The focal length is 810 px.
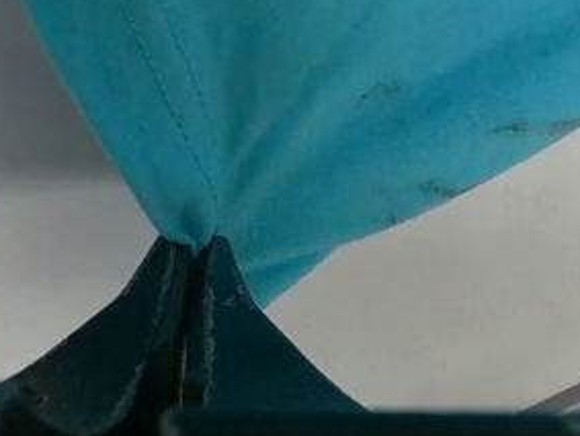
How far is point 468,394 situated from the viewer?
11.11 inches

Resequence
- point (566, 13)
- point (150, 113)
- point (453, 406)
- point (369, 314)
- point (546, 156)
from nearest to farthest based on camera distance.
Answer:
1. point (150, 113)
2. point (566, 13)
3. point (546, 156)
4. point (369, 314)
5. point (453, 406)

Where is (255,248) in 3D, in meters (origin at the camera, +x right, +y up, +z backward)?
(-0.007, -0.006, -0.166)

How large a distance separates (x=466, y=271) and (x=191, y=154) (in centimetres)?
11.1

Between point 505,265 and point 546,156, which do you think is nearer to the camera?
point 546,156

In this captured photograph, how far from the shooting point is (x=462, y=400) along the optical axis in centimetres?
28.3

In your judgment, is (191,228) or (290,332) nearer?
(191,228)

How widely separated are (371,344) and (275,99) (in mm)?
110

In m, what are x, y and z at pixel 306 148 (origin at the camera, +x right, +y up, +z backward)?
(0.003, 0.014, -0.157)

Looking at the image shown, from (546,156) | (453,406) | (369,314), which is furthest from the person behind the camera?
(453,406)

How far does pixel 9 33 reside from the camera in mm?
126

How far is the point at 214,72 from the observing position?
0.138 metres

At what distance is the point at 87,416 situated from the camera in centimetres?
6.9

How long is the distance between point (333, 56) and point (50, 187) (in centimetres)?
5.9

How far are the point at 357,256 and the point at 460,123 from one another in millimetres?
48

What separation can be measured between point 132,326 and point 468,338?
0.174m

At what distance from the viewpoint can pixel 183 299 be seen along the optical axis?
0.109m

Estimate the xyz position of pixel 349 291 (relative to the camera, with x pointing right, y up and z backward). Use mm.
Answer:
(15, -19, -213)

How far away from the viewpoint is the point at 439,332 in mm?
246

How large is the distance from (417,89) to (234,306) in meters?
0.075

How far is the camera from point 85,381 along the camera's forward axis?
0.081 metres

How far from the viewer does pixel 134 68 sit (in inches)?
5.09

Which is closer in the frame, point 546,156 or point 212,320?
point 212,320
